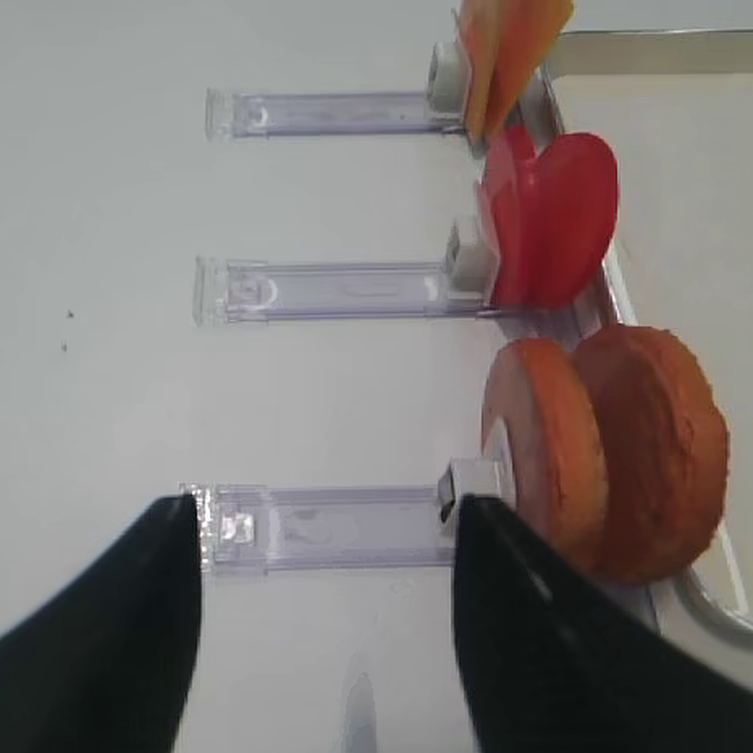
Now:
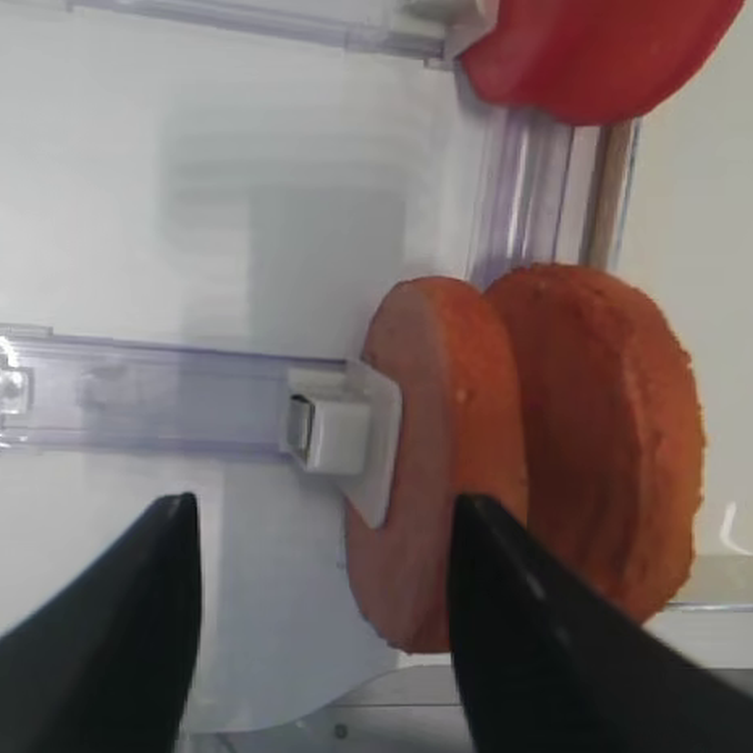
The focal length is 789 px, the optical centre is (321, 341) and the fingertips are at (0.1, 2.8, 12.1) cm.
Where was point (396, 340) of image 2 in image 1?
[499, 390]
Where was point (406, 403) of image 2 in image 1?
[510, 429]
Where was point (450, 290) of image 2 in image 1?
[531, 343]
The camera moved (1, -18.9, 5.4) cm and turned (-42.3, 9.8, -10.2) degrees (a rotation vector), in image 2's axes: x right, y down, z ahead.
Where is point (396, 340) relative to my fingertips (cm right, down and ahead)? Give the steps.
Match in image 1: (499, 390)
Lens distortion: small
With the camera's turn undone = (499, 390) rotated by (42.3, -9.8, 10.2) degrees = (431, -251)
Disparity in y = -251 - 340 = -591 px
Pixels from centre = -251 - 341 = -592 px
Depth = (focal length * move down - pixels from centre * move ahead) / disparity = (789 * (-18.9) - (-592) * 5.4) / (-591) = (-14912.1 - (-3196.8)) / (-591) = -11715.3 / (-591) = 19.8 cm
Right of the camera = (x - centre x) * depth / focal length = (396 - 321) * 19.8 / 789 = 1.9 cm
Down from the camera = (y - centre y) * depth / focal length = (340 - 341) * 19.8 / 789 = 0.0 cm
From the fingertips = (right, down, depth) - fingertips = (1.9, 0.0, 19.8) - (0.1, 2.8, 12.1) = (1.8, -2.8, 7.7) cm
Between the fingers? no
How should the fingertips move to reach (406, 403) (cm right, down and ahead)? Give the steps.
Match in image 1: (510, 429)
Lens distortion: small
With the camera's turn undone = (510, 429) rotated by (42.3, -9.8, 10.2) degrees = (429, -192)
Disparity in y = -192 - 403 = -595 px
Pixels from centre = -192 - 341 = -533 px
Depth = (focal length * move down - pixels from centre * move ahead) / disparity = (789 * (-18.9) - (-533) * 5.4) / (-595) = (-14912.1 - (-2878.2)) / (-595) = -12033.9 / (-595) = 20.2 cm
Right of the camera = (x - centre x) * depth / focal length = (406 - 321) * 20.2 / 789 = 2.2 cm
Down from the camera = (y - centre y) * depth / focal length = (403 - 341) * 20.2 / 789 = 1.6 cm
From the fingertips = (right, down, depth) - fingertips = (2.2, 1.6, 20.2) - (0.1, 2.8, 12.1) = (2.1, -1.2, 8.1) cm
Between the fingers? no
